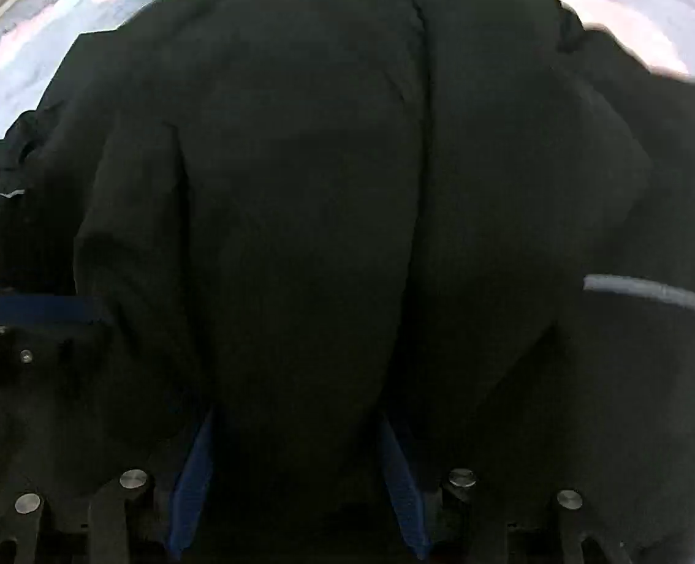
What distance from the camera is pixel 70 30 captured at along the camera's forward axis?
305 mm

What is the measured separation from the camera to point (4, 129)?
0.251 m

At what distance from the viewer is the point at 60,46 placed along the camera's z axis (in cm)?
29.3

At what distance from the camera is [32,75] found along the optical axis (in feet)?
0.921

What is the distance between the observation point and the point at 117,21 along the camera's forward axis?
289mm

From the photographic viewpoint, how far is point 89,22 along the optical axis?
0.987ft

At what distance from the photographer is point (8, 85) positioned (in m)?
0.287
